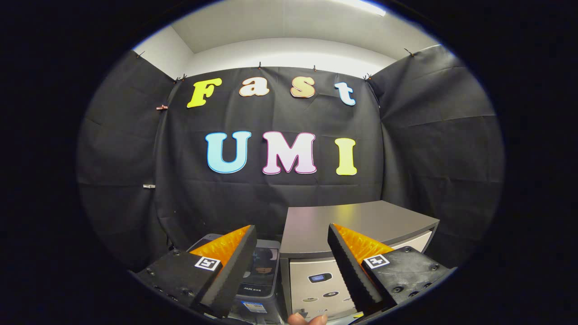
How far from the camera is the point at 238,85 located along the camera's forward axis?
86.0 cm

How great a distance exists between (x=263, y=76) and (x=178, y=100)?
72.9 cm

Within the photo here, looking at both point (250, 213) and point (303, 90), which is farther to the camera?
point (303, 90)

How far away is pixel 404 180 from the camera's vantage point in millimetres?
784

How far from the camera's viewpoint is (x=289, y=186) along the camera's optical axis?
0.821 meters

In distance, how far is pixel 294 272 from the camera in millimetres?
225

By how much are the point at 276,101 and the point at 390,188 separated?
3.316ft

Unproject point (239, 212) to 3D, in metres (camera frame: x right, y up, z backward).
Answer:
(-0.305, -0.285, -0.765)

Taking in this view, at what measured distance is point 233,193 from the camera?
0.777 metres

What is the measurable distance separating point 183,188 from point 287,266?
0.848m

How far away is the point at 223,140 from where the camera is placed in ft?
2.650

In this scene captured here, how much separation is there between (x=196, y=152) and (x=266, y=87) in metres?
0.683

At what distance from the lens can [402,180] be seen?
0.793 m

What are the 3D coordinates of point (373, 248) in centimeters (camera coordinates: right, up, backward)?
(6.1, -7.0, -8.5)

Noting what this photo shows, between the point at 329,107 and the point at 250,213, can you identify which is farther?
the point at 329,107

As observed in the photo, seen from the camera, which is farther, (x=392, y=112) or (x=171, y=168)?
(x=392, y=112)

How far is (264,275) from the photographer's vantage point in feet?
1.140

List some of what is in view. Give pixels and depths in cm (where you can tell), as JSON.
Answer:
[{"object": "person", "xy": [295, 319]}, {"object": "washing machine", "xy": [257, 275], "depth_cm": 34.1}]
